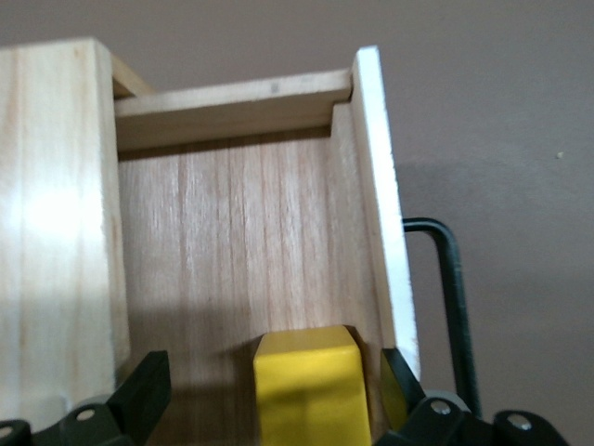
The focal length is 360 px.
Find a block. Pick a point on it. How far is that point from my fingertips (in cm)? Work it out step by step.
Where the fingertips would meet: pixel (275, 355), depth: about 16.4 cm
Block: pixel (308, 371), depth: about 16.1 cm
Ahead = object depth - fingertip depth = 16.1 - 16.4 = -0.3 cm
Right of the fingertips: about 1.5 cm
Down from the fingertips: about 0.6 cm
Distance = sqrt(ahead^2 + right^2 + down^2) = sqrt((-0.3)^2 + 1.5^2 + 0.6^2) = 1.6 cm
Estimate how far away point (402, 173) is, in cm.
33.4
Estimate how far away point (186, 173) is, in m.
0.214
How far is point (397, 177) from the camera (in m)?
0.334
